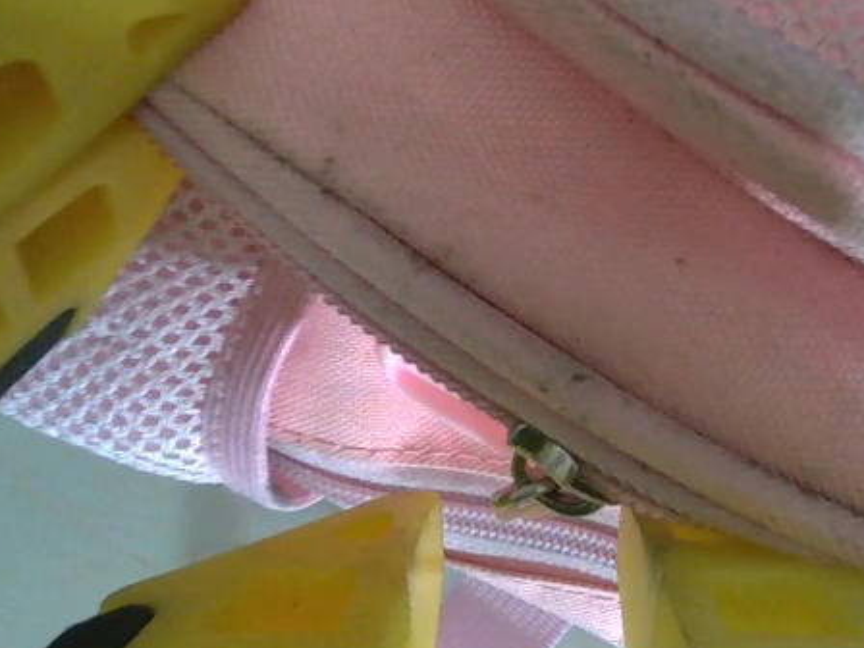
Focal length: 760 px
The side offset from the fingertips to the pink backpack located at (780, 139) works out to 0.02 metres to the right.
